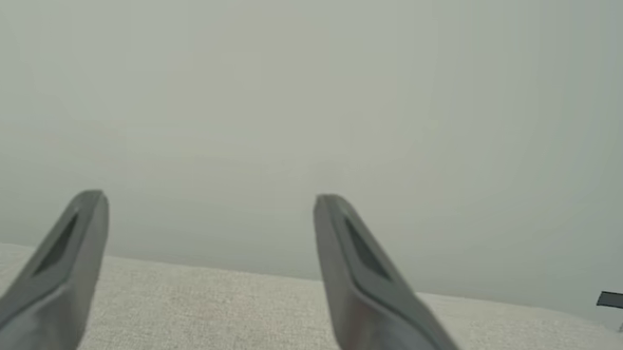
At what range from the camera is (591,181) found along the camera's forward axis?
0.62m

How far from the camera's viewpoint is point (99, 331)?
0.38 meters

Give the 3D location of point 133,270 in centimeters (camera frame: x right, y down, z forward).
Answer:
(-17.0, 9.4, 48.1)

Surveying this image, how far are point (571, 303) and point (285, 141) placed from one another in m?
0.39

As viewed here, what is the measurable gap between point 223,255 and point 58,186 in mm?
253

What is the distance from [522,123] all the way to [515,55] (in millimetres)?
75

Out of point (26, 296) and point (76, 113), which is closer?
point (26, 296)

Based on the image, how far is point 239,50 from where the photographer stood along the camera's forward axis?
0.58 meters

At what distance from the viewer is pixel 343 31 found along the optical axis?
0.57 meters

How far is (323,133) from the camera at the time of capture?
62.1cm

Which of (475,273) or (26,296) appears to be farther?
(475,273)

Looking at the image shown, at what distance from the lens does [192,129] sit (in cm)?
62.9

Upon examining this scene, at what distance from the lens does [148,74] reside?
1.977 ft

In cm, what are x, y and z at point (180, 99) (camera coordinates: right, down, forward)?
(-15.9, -9.2, 61.5)

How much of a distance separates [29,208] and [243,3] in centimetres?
43.7

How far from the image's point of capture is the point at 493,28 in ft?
1.83

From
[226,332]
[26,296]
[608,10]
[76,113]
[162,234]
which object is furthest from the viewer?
[162,234]

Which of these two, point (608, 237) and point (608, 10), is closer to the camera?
point (608, 10)

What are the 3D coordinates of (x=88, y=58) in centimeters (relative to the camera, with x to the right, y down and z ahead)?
(-27.3, -14.5, 59.9)

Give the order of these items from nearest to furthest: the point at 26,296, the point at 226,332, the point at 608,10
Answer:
the point at 26,296, the point at 226,332, the point at 608,10

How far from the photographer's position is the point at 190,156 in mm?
646

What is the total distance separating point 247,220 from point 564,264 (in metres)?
0.37

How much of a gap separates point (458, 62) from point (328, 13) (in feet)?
0.47
